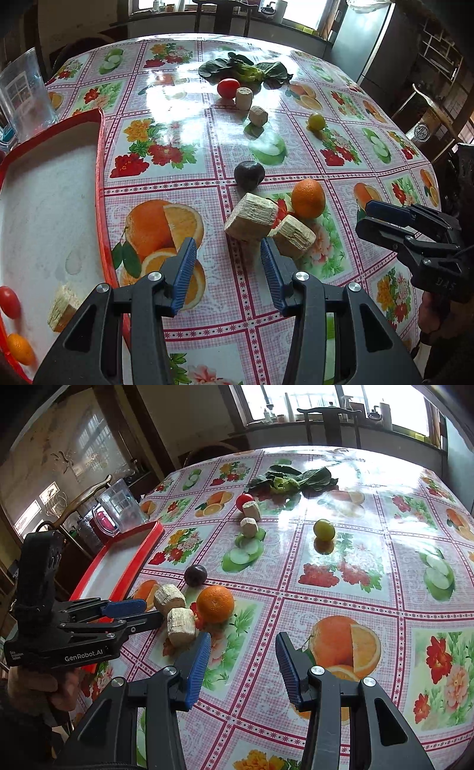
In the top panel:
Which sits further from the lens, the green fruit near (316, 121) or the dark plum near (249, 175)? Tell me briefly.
The green fruit is deeper.
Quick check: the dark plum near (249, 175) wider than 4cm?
No.
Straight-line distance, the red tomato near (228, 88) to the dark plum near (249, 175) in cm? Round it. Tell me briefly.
Roughly 15cm.
